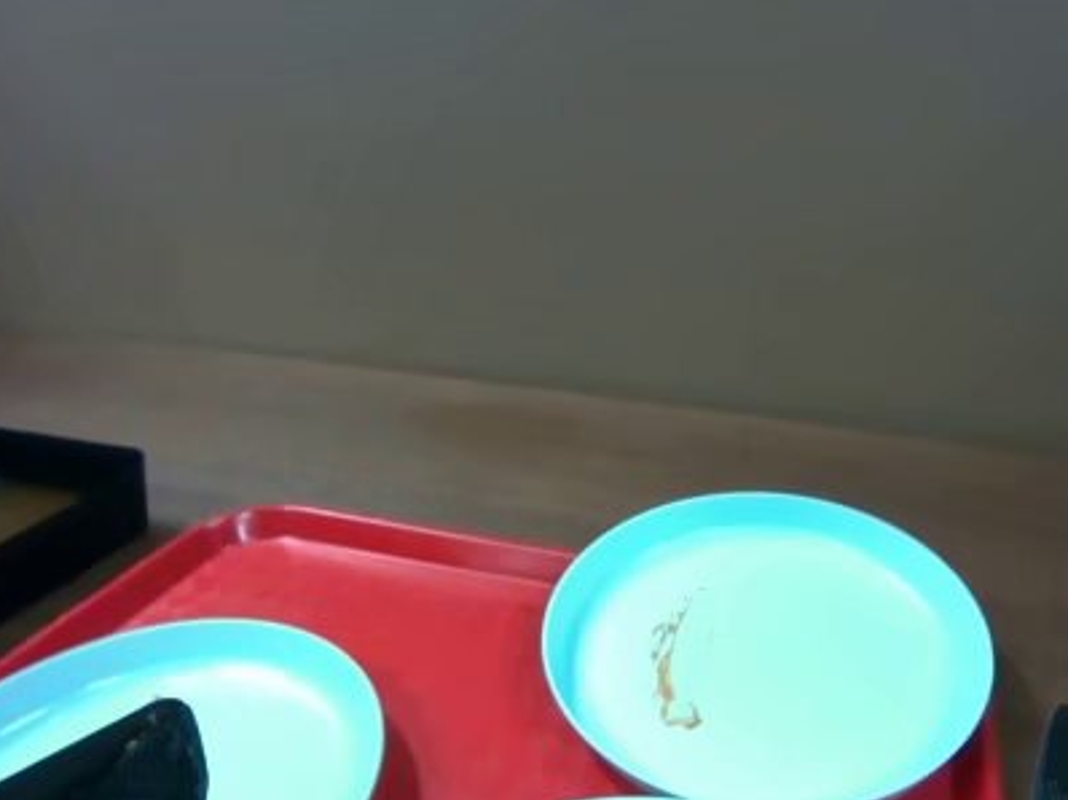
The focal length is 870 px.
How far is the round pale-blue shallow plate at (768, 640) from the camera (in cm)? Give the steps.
Actual span ≈ 18.5 cm
Opposite edges: (551, 603), (988, 702)
Span in pixels = √((988 − 551)² + (702 − 603)²) = 448 px
Depth = focal length × actual span / span in pixels = 870 × 18.5 / 448 = 35.9 cm
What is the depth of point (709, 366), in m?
0.649
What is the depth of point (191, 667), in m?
0.380
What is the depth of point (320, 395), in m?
0.687
